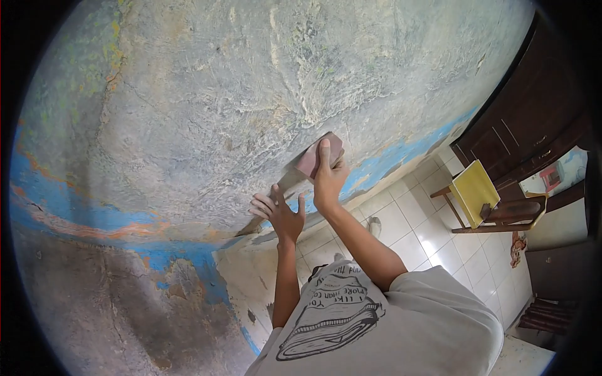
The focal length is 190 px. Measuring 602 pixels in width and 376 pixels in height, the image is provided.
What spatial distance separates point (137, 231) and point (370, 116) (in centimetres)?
56.8

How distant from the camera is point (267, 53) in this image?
0.156 meters

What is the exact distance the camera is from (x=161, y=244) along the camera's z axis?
39.9 cm

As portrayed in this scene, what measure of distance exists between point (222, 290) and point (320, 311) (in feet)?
1.412

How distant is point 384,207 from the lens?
4.986 ft

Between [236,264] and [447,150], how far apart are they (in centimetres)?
208.8

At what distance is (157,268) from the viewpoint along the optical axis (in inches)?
14.67

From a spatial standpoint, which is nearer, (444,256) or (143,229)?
(143,229)

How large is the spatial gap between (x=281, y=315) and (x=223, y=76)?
1.600 feet

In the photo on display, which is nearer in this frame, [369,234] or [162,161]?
[162,161]

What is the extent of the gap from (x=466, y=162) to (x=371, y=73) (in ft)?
6.491

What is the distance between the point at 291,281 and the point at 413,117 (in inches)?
23.32

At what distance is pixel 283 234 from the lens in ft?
1.633

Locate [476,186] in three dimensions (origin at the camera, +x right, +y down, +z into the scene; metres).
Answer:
(1.296, -0.062, 1.027)

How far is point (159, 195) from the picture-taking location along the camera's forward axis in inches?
9.76

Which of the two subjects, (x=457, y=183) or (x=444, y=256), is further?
(x=444, y=256)

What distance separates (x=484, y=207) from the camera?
3.269 ft

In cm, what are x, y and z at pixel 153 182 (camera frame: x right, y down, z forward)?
(-22.4, -1.8, 22.0)

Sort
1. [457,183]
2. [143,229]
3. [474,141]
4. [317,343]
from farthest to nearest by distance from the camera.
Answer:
[474,141], [457,183], [143,229], [317,343]

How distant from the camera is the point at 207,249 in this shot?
0.634 m

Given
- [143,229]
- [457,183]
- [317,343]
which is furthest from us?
[457,183]

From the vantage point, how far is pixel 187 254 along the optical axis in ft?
1.741

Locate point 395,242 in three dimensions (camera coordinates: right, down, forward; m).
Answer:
(0.753, 0.400, 1.458)
